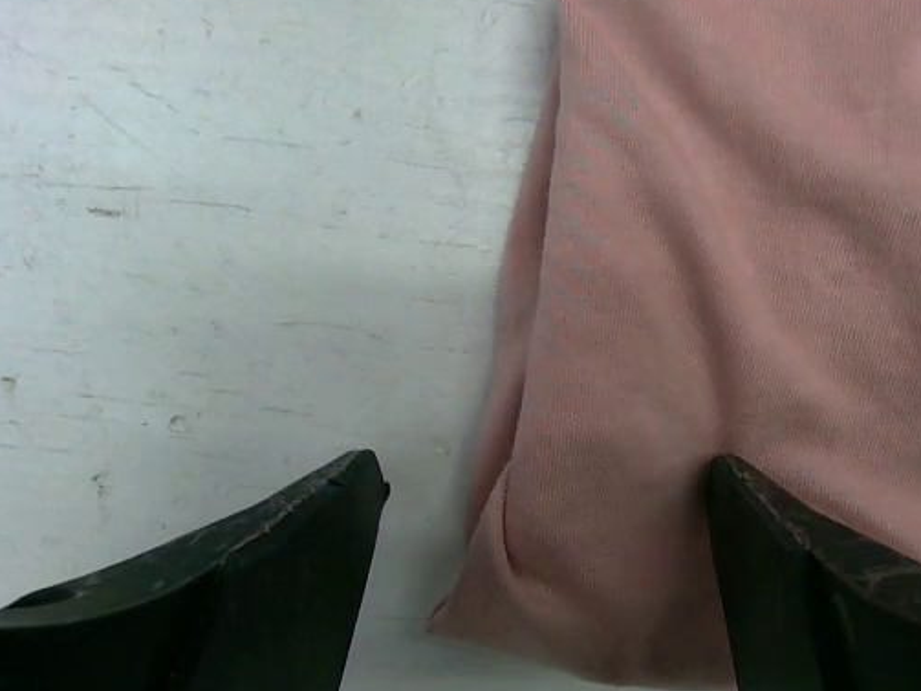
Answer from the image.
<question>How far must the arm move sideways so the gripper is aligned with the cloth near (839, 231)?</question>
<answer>right: 5.7 cm</answer>
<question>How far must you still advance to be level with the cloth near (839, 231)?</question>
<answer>2.9 cm</answer>
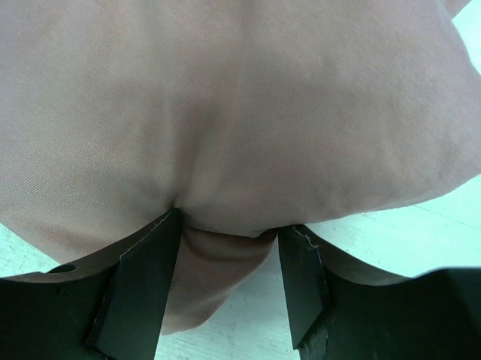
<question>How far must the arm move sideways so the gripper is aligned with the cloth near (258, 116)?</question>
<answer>right: 1.3 cm</answer>
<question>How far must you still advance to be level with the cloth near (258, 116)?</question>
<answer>1.1 cm</answer>
